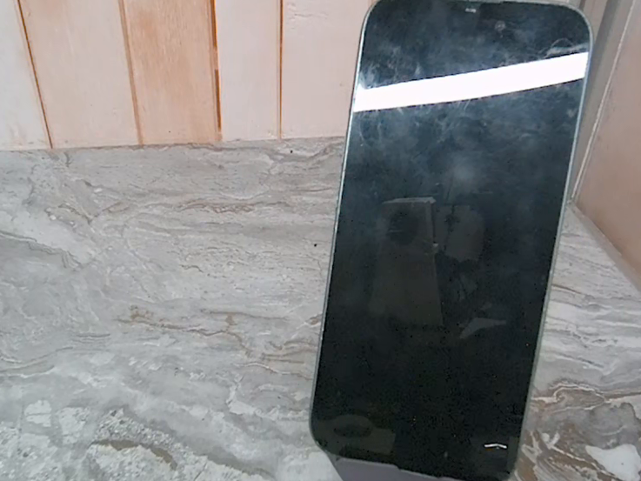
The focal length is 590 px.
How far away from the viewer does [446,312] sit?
19.7 centimetres

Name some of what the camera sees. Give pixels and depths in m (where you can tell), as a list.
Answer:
- black glass-fronted phone (441,244)
- bench (123,317): 0.307 m

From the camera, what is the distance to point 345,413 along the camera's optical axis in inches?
7.86

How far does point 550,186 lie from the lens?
0.633ft

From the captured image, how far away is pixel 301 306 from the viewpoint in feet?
1.047

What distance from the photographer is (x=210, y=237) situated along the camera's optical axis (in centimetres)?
37.3

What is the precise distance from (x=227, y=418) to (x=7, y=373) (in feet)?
0.368

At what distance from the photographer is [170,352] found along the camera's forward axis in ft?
0.942

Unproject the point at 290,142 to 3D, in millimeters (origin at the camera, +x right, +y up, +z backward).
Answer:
(-28, 74, -486)

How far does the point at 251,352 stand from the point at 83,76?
0.909 feet

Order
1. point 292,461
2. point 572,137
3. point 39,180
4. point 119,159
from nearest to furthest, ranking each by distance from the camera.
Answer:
point 572,137 < point 292,461 < point 39,180 < point 119,159

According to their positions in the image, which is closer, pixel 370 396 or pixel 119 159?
pixel 370 396

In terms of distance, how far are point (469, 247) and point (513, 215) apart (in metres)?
0.017

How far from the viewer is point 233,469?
0.234 meters

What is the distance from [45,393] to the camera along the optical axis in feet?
0.862

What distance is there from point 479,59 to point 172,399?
18.4cm

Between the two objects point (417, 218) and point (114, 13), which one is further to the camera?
point (114, 13)

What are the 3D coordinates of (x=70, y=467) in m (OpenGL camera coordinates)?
(-0.105, -0.089, -0.231)
